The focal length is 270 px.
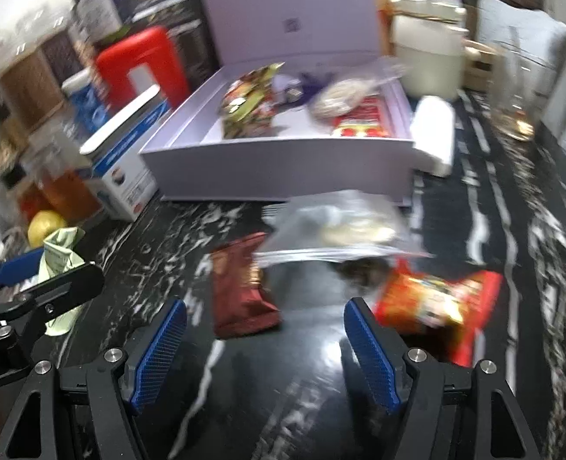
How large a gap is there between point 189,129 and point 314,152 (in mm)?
170

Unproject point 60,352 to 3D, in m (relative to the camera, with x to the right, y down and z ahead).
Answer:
(-0.186, 0.106, 0.149)

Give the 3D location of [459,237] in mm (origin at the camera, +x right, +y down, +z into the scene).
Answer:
(129, 6, 165)

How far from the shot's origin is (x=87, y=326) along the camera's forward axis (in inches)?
6.46

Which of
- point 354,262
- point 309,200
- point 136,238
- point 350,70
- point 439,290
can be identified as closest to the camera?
point 439,290

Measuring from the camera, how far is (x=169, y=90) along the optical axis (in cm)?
26.6

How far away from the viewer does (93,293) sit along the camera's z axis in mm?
114

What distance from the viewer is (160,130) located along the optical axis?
0.224 m

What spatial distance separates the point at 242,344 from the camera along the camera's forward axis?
0.146 metres

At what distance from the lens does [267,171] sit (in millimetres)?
193

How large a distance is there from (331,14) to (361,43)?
54 mm

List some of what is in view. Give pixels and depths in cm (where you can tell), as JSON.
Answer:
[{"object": "orange-red packet", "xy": [439, 300], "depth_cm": 11.0}, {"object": "dark red packet", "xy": [242, 287], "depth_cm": 15.9}, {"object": "black table", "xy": [531, 279]}, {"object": "clear bag", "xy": [340, 231]}]

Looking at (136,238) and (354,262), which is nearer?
(354,262)

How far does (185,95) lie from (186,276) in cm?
24.2

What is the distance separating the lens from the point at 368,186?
0.184 metres

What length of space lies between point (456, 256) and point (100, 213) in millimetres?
326

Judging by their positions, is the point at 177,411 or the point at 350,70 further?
the point at 350,70

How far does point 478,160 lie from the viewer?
0.691 ft
